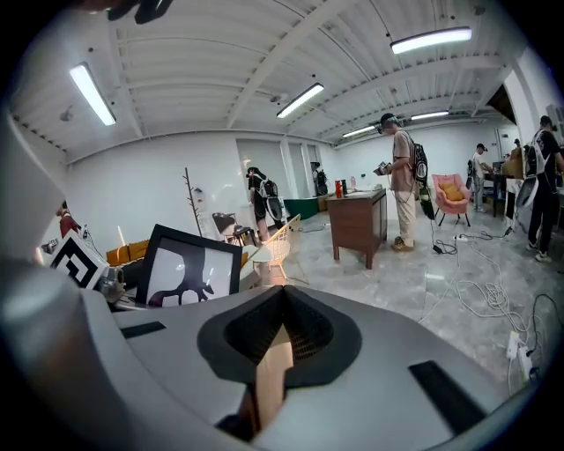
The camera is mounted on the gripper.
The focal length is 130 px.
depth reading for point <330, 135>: 4.1 m.
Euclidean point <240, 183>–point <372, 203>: 3.0 m.
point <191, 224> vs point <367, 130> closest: Point <191, 224>.
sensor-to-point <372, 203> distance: 1.1 m.
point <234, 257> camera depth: 0.2 m.
